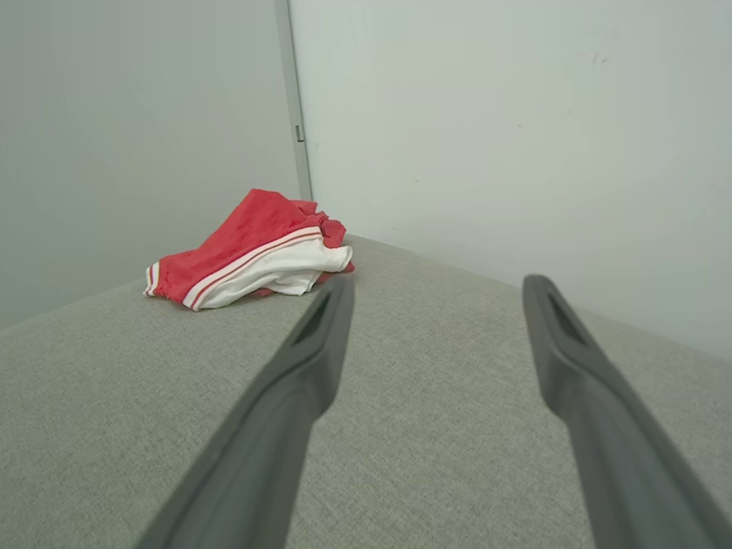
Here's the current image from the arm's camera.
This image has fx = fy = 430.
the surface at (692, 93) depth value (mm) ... 423
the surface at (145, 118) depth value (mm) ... 785
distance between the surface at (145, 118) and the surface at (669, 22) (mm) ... 803
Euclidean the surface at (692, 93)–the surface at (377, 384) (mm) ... 471
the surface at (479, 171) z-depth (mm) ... 672
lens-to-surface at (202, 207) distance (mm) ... 895
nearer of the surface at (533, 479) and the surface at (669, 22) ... surface at (533, 479)
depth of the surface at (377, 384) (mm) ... 327
